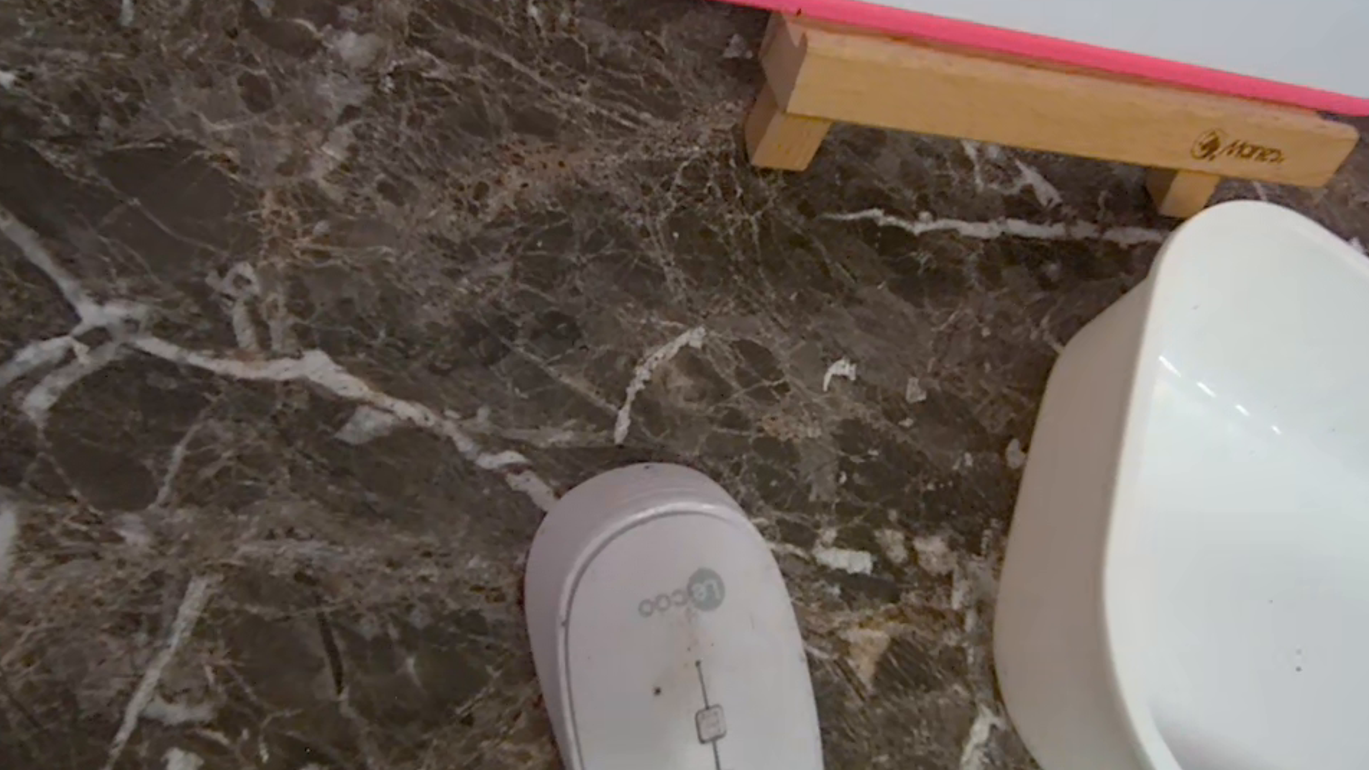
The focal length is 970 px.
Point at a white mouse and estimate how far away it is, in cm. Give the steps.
Pixel: (678, 695)
Endpoints: (553, 735), (805, 658)
Apparent size = √((805 − 553)² + (735 − 658)²) = 264 px
Real size ≈ 5.8 cm
Depth = focal length × real size ÷ apparent size = 970 × 5.8 ÷ 264 = 21.3 cm
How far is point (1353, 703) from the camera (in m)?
0.307
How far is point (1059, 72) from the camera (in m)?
0.262
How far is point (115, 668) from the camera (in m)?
0.196
